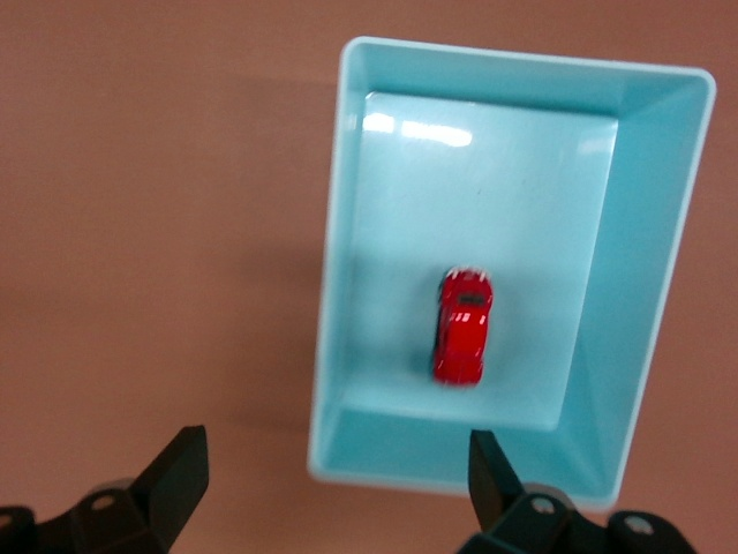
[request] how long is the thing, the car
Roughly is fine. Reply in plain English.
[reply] Judging from the image, the car is about 103mm long.
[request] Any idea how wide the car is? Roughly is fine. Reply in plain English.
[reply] In reality, the car is 42mm wide.
